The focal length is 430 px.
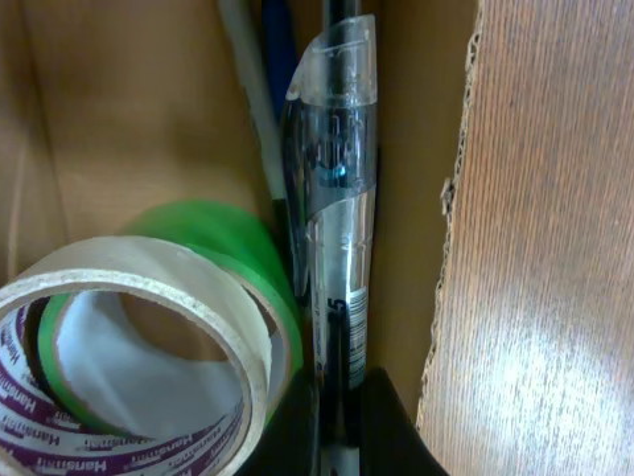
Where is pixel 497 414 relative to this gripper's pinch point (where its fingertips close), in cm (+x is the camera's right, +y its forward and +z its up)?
(9.8, 14.4, -6.8)

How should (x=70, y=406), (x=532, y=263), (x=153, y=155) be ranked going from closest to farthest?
(x=70, y=406), (x=153, y=155), (x=532, y=263)

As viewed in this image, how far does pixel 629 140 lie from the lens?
185mm

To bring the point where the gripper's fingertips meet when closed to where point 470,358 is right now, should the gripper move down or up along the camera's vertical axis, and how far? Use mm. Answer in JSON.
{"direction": "down", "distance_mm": 31}

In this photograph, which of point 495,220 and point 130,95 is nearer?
point 130,95

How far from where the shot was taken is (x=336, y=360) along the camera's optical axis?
84 mm

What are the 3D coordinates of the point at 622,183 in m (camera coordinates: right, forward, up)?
(0.145, 0.192, 0.026)

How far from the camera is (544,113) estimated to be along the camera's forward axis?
18.0 centimetres

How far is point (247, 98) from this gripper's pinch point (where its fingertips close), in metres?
0.12

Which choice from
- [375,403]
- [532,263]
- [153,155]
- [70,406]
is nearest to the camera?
[375,403]

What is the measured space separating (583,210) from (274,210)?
0.480 ft

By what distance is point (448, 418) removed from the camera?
0.24 m

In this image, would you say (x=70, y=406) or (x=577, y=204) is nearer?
(x=70, y=406)

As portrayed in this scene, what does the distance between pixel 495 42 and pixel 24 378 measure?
0.21 metres

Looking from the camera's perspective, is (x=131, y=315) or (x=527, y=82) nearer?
(x=527, y=82)

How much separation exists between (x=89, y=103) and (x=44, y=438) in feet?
0.40

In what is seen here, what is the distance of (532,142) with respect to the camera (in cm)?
18.4

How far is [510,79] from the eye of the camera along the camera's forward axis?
0.573 ft

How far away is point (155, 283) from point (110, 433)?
0.09 meters

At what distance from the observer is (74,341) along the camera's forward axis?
0.17 metres

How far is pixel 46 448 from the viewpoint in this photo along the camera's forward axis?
5.90 inches

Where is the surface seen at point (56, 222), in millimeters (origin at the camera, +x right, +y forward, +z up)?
(-109, 187, 6)

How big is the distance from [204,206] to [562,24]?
16.5 centimetres

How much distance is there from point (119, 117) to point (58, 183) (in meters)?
0.04

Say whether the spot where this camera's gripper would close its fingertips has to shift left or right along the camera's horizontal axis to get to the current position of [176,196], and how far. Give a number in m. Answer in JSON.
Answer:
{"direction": "left", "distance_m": 0.065}

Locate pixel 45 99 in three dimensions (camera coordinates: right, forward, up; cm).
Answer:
(-10.5, 17.3, 5.4)

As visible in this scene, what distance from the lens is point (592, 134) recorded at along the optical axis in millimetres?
183
